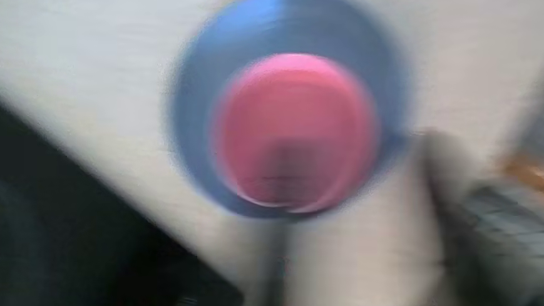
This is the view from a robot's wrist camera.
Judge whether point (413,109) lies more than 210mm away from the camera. yes
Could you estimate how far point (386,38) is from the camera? That's 342mm.
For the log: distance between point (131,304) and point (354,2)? I get 321mm.
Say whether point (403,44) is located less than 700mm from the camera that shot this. yes
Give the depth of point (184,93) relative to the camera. Close to 362mm.
